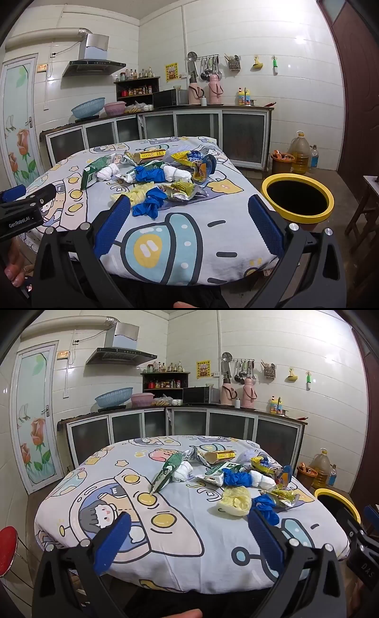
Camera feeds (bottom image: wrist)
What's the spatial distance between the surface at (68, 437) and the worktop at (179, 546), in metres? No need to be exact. 1.48 m
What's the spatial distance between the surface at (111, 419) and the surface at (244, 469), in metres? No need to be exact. 1.49 m
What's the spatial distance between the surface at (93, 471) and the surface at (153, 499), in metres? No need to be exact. 0.26 m
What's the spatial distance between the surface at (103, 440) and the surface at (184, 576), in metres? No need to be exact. 1.62 m
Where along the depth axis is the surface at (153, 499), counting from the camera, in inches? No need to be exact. 13 in
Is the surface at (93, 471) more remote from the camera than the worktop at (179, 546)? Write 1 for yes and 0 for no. 1
